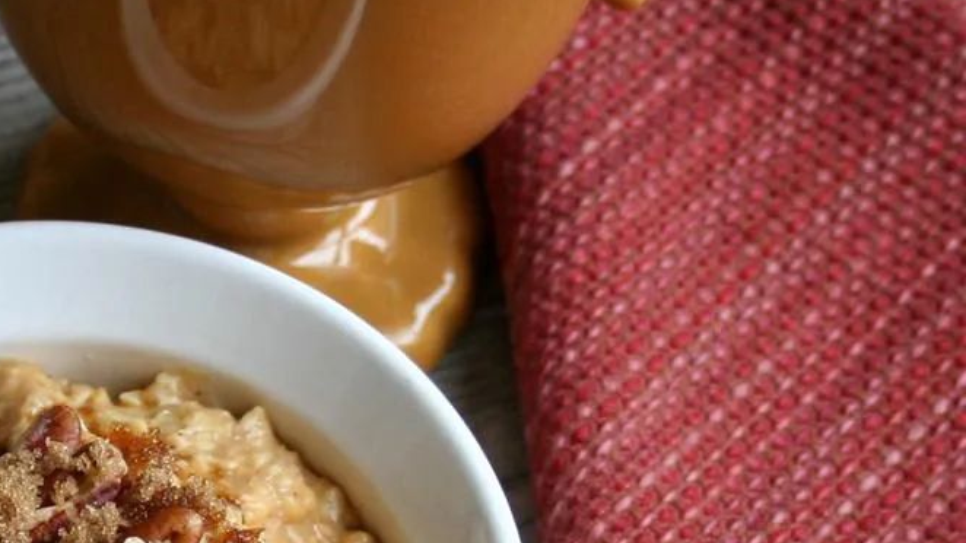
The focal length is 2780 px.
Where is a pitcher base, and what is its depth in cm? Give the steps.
Pixel: (337, 251)
Edge pixels: (26, 172), (473, 278)
Apparent span = √((473 − 26)² + (278 − 172)²) = 459 px
True span ≈ 7.2 cm
Distance from the camera = focal length × true span ÷ apparent span = 2780 × 7.2 ÷ 459 = 43.6 cm
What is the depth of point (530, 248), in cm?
43.3
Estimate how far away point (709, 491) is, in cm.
41.3
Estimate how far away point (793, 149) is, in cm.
44.5
